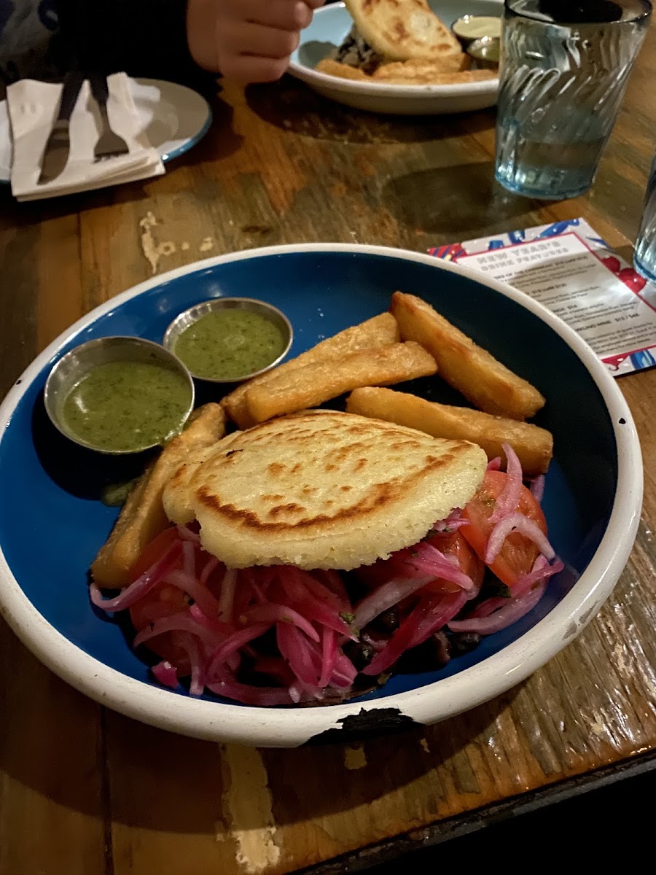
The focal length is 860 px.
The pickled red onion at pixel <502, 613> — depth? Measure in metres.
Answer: 0.305 m.
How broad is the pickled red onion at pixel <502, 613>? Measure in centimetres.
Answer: 0.7 cm.
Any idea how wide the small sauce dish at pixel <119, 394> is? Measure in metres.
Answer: 0.070 m.
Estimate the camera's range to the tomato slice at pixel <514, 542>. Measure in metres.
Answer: 0.319 m.
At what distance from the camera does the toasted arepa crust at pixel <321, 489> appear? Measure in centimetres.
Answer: 30.2 cm.
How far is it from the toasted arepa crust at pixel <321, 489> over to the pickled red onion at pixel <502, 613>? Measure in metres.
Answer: 0.079 m.
